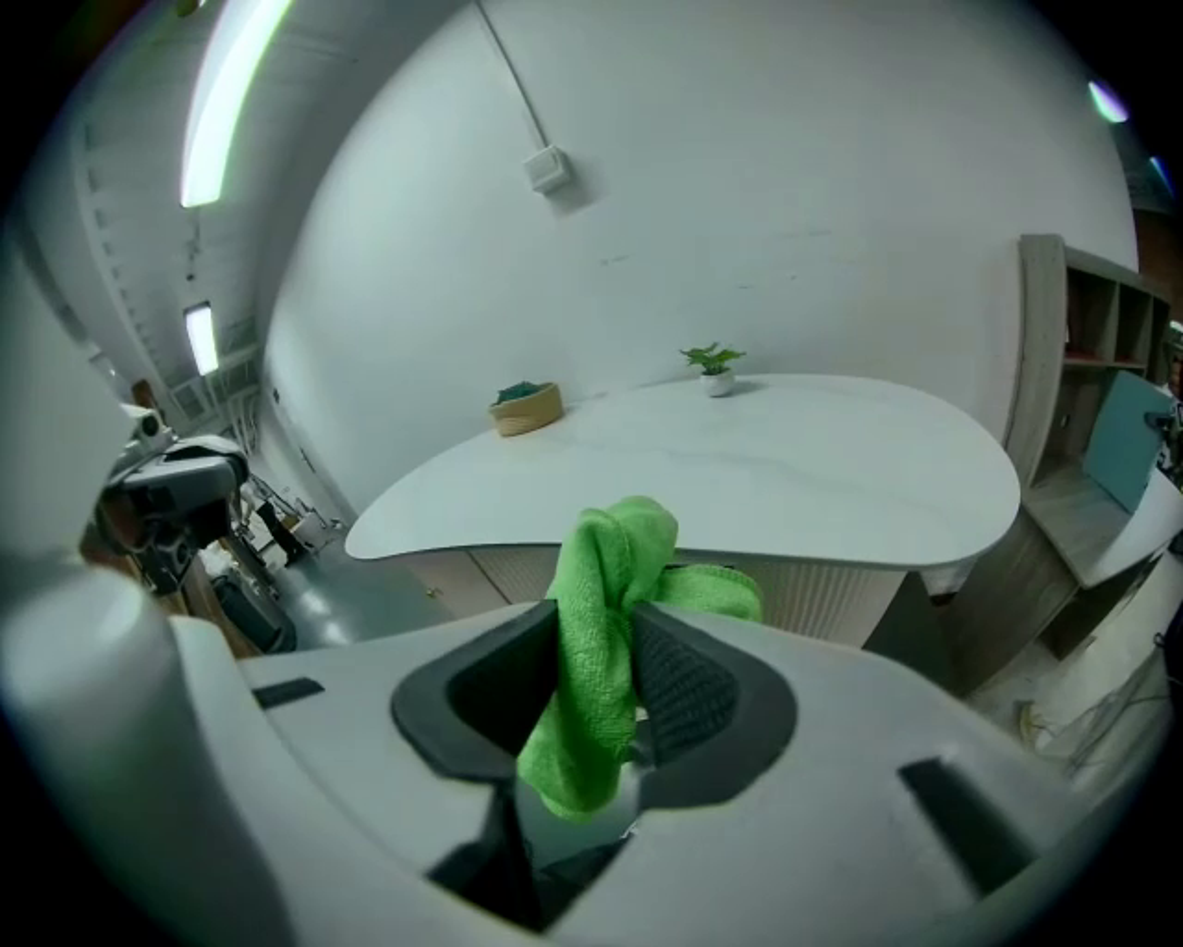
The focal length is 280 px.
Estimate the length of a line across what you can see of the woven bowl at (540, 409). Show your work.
Real span ≈ 18.5 cm
Opposite edges: (497, 425), (561, 397)
Span in the image = sqrt((561 - 497)^2 + (425 - 397)^2) = 70 px
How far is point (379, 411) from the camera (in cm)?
123.7
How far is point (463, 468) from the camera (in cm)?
61.2
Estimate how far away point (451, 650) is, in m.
0.062
